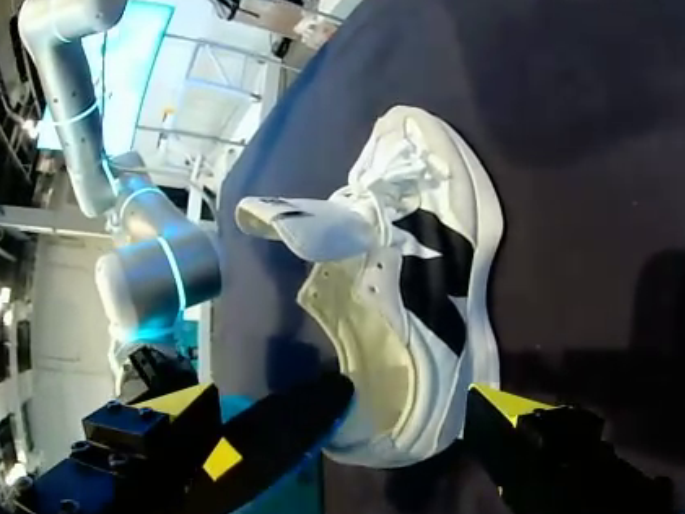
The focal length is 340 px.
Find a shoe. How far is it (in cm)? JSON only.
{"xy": [402, 243], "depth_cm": 21.8}
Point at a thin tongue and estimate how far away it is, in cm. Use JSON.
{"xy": [322, 231], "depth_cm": 18.8}
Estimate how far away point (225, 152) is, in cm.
379.6
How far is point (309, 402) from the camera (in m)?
0.192
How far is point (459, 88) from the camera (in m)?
0.278
